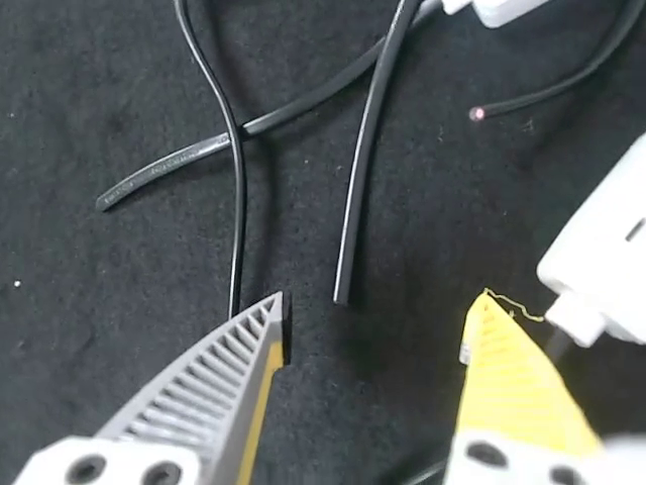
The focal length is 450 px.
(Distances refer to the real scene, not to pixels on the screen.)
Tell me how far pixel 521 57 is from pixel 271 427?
0.462 ft

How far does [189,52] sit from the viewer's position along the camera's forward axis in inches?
6.93

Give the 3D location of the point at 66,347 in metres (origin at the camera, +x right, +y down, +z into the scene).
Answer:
(-0.099, 0.040, 0.177)

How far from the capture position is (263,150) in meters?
0.16

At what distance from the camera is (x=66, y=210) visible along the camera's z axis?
7.26 inches

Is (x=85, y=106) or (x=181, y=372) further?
(x=85, y=106)

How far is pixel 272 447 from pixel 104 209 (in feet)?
0.36

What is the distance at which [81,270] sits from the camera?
0.18 m

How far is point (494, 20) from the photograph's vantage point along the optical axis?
0.14 metres

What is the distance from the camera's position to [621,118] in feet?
0.43

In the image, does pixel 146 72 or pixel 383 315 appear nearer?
pixel 383 315

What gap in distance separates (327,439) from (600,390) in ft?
0.26

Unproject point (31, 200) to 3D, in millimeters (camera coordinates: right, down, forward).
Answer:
(-120, -18, 190)

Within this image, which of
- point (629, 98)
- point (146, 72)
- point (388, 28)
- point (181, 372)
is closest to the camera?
point (181, 372)

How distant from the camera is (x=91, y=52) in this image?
7.49 inches

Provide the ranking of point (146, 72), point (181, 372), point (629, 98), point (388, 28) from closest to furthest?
1. point (181, 372)
2. point (629, 98)
3. point (388, 28)
4. point (146, 72)

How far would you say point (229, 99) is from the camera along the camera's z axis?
16.8 cm

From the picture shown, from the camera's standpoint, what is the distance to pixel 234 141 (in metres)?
0.15

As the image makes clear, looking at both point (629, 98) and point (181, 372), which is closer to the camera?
point (181, 372)

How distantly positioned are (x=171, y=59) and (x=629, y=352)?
0.18 m

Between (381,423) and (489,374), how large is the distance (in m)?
0.05

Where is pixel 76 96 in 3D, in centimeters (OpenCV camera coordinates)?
(-10.1, -6.1, 19.0)

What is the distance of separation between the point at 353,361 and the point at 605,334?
0.07 meters
